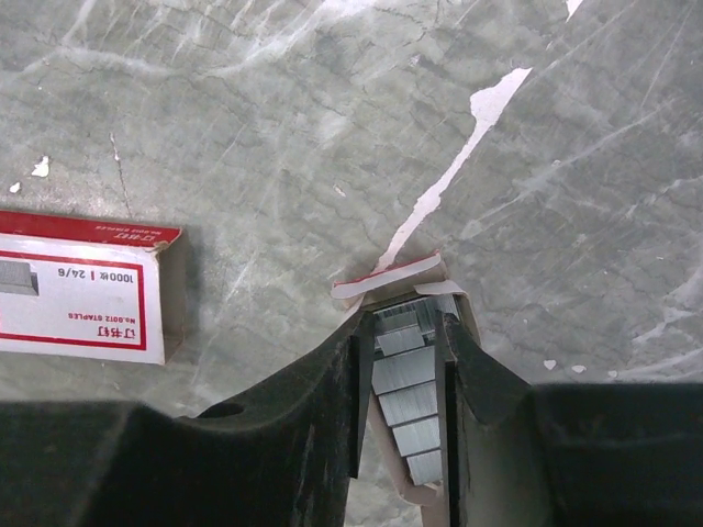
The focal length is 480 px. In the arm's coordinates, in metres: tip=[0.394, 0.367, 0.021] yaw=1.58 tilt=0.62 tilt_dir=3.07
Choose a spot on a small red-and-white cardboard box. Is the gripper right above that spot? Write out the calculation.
Small red-and-white cardboard box: pixel (97, 307)
Where the gripper would land: (402, 312)
Gap right in the image: about -0.089 m
Gap up in the image: about 0.008 m
Image right, in the arm's axes = (cos(yaw), sin(yaw)) = (cos(1.58), sin(1.58)) = (-0.009, 1.000)
Image up, in the arm's axes = (-sin(yaw), cos(yaw)) = (-1.000, -0.009)
Move = gap right * image right + gap up * image up = -0.089 * (-0.009, 1.000) + 0.008 * (-1.000, -0.009) = (-0.007, -0.089) m
Goal = tip + move = (0.394, 0.367) + (-0.007, -0.089) = (0.387, 0.278) m
Length of the move = sqrt((-0.007)^2 + (-0.089)^2) = 0.089 m
Lined up (within 0.02 m)? 0.089 >= 0.02, so no
